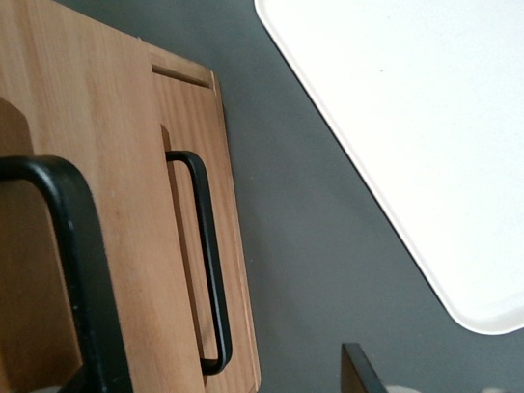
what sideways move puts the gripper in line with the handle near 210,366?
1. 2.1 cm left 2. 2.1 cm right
1.
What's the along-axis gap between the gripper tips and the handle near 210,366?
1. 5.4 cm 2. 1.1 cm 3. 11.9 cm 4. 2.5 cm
3.
